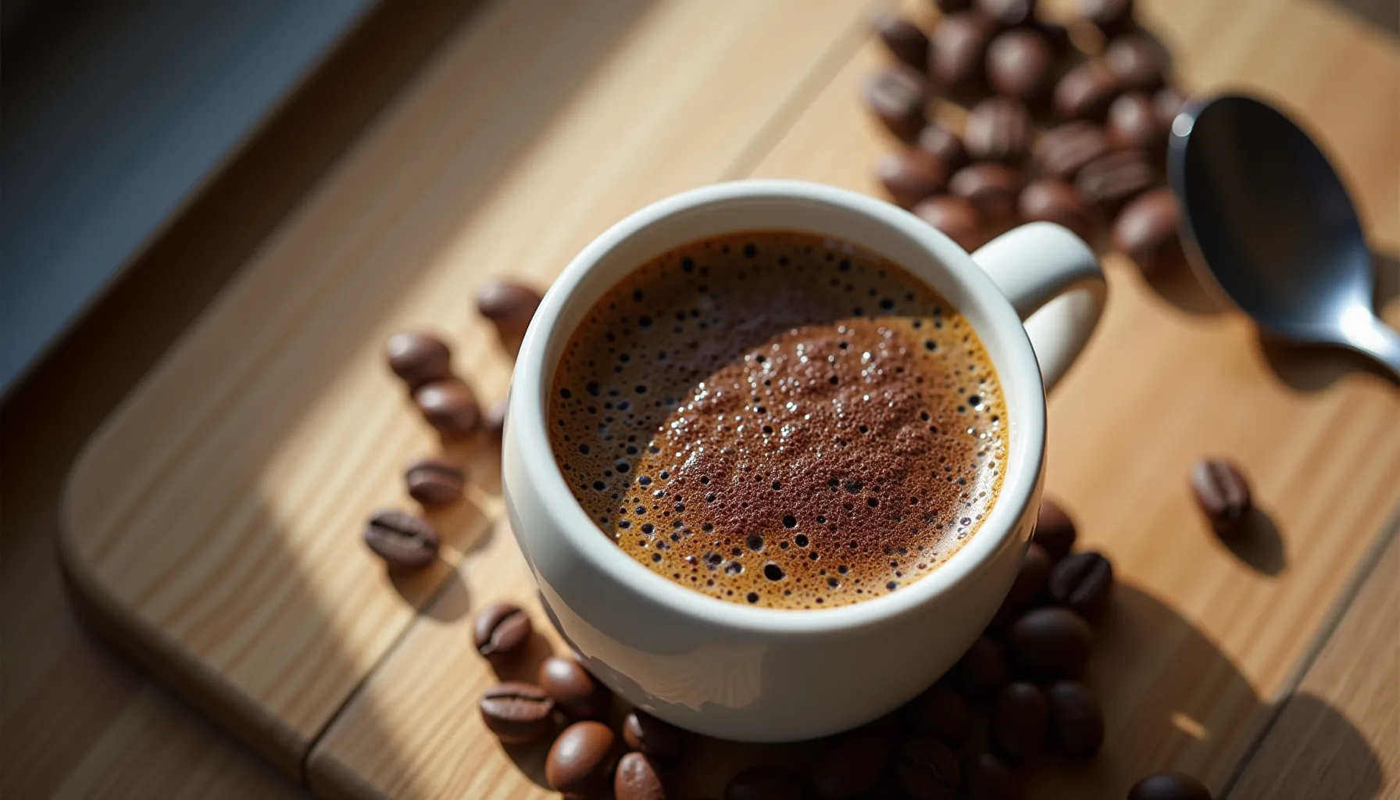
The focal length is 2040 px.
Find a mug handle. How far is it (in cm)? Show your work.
Location: (1048, 291)
Edges: (1023, 226), (1076, 358)
Apparent size = sqrt((1076 - 1023)^2 + (358 - 226)^2) = 142 px
Real size: about 2.3 cm
Distance from the camera = focal length * real size / apparent size = 2040 * 2.3 / 142 = 33.0 cm
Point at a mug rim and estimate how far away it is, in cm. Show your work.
Location: (777, 616)
Edges: (508, 402), (1042, 432)
Apparent size = sqrt((1042 - 508)^2 + (432 - 402)^2) = 535 px
Real size: about 8.1 cm
Distance from the camera = focal length * real size / apparent size = 2040 * 8.1 / 535 = 30.9 cm
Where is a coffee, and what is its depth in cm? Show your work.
Location: (780, 420)
Edges: (553, 387), (1007, 450)
Apparent size = sqrt((1007 - 553)^2 + (450 - 387)^2) = 458 px
Real size: about 7.4 cm
Distance from the camera = focal length * real size / apparent size = 2040 * 7.4 / 458 = 33.0 cm
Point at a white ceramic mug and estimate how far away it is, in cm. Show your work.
Location: (767, 644)
Edges: (612, 685), (1036, 223)
Apparent size = sqrt((1036 - 612)^2 + (685 - 223)^2) = 627 px
Real size: about 9.6 cm
Distance from the camera = focal length * real size / apparent size = 2040 * 9.6 / 627 = 31.2 cm
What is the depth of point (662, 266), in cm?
33.8
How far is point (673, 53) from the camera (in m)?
0.429
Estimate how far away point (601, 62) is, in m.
0.430
